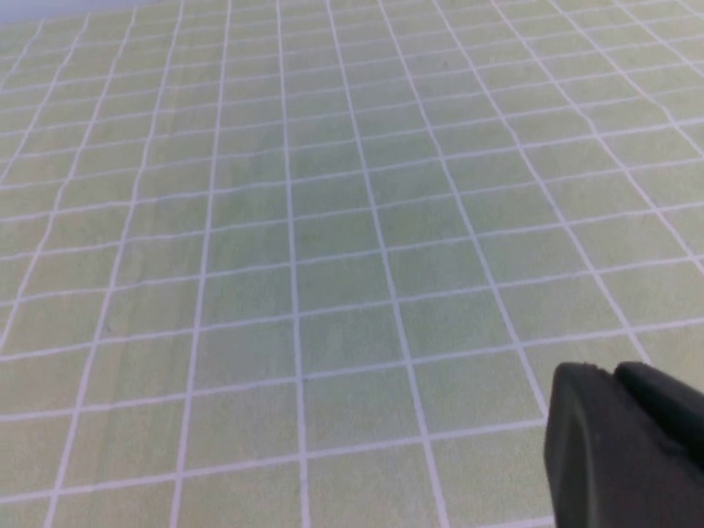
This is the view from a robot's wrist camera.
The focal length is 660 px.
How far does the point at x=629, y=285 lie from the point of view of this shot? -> About 33.0 centimetres from the camera.
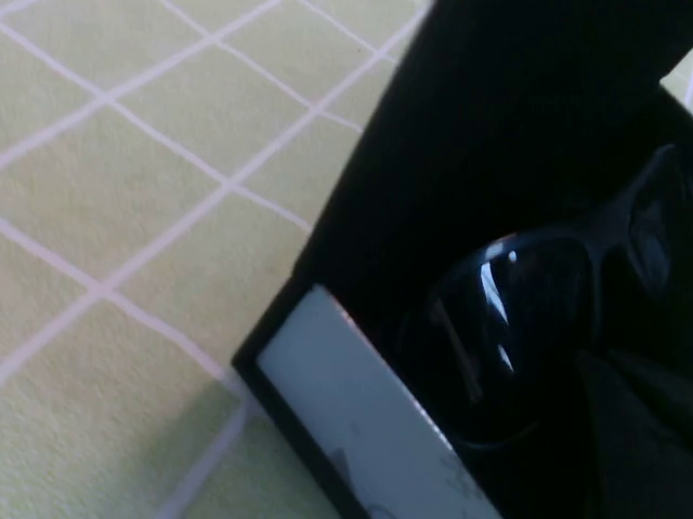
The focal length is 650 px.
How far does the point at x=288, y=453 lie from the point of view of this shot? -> About 13.2 centimetres from the camera.
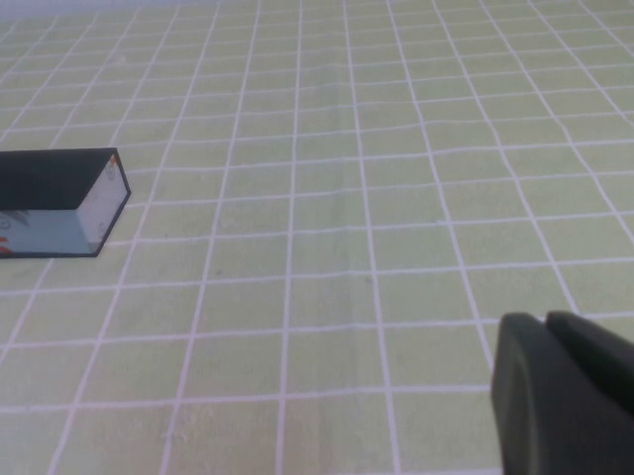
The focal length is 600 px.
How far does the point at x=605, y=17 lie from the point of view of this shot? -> About 54.7 centimetres from the camera.
